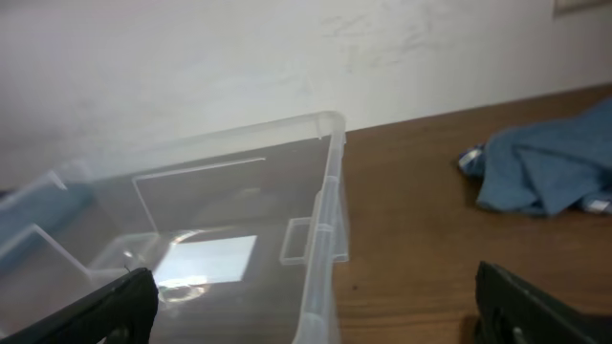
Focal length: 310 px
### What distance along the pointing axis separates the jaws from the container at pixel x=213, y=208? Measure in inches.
Around 11.5 inches to go.

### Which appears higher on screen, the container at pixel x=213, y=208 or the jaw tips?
In the 2D image, the container at pixel x=213, y=208 appears higher than the jaw tips.

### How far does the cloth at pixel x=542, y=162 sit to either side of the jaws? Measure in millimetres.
It's 252 millimetres right.

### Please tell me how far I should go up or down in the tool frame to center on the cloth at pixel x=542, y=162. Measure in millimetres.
The up/down move of the end effector in its own frame that lines it up with the cloth at pixel x=542, y=162 is 56 millimetres down.

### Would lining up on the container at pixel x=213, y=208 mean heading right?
no

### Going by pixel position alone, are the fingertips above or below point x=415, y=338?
In the photo, the fingertips are above point x=415, y=338.

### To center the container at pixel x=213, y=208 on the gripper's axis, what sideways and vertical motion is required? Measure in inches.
It's 4.9 inches left and 6.0 inches down in the gripper's frame.

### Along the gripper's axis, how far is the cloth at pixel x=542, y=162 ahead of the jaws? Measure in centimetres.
Something like 23.0 centimetres.

